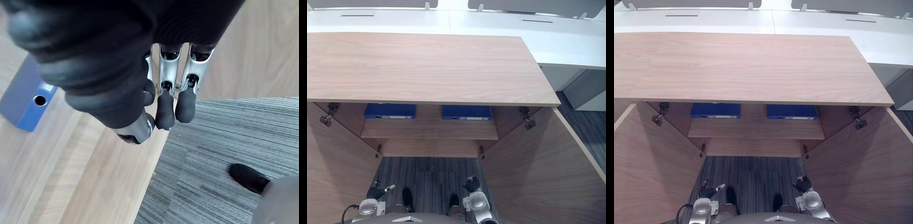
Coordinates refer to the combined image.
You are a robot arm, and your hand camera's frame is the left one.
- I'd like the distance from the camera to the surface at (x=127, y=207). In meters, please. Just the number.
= 0.593
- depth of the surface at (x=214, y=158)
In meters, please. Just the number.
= 0.562
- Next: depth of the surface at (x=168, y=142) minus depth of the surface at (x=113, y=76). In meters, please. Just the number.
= 0.621
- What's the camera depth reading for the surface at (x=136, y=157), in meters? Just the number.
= 0.652
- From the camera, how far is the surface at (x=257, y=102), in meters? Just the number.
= 0.568
